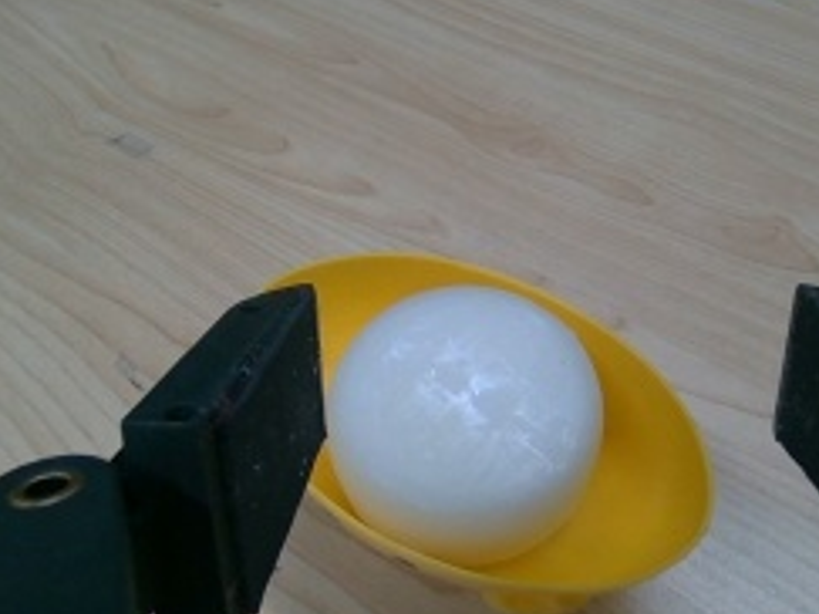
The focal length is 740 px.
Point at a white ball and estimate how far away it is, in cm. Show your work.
Location: (463, 399)
Edges: (338, 371), (588, 471)
Apparent size = √((588 − 338)² + (471 − 371)²) = 269 px
Actual size ≈ 6.2 cm
Depth = focal length × actual size / apparent size = 740 × 6.2 / 269 = 17.1 cm
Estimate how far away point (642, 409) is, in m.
0.182
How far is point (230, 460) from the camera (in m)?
0.071
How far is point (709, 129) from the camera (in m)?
0.316
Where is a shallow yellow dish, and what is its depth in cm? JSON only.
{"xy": [638, 521], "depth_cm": 17.4}
